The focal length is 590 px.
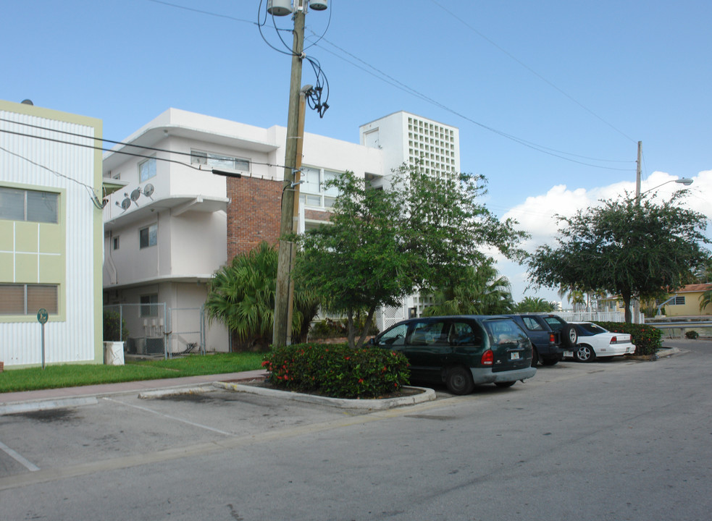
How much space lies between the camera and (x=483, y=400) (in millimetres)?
11250

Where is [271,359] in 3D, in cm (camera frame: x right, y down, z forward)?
(-182, 216, 1284)

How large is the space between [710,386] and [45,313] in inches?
618

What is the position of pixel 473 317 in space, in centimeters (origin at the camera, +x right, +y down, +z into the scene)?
(237, 115, 1198)

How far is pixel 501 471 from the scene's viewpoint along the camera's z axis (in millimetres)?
5992

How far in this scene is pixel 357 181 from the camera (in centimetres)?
1353

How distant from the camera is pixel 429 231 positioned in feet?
41.1

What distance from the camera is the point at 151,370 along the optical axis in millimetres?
15852

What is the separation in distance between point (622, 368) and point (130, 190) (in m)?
20.3

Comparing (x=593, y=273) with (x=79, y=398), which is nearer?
(x=79, y=398)

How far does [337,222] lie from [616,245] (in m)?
13.9

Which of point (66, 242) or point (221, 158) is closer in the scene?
point (66, 242)

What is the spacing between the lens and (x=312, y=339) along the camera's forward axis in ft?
78.3

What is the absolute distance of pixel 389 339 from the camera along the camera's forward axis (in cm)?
1330

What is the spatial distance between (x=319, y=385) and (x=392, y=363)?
1.63 m

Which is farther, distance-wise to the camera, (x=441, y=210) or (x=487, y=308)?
(x=487, y=308)

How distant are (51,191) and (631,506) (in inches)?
685

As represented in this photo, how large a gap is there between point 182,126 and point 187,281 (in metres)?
6.08

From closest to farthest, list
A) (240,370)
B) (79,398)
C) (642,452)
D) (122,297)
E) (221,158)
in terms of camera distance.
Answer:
(642,452)
(79,398)
(240,370)
(221,158)
(122,297)

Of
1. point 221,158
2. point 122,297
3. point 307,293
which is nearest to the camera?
point 307,293

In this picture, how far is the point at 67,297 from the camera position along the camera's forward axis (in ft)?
57.5

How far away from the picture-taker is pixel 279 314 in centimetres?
1373

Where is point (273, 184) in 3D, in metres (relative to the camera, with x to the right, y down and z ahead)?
(-3.40, -3.12, 24.38)
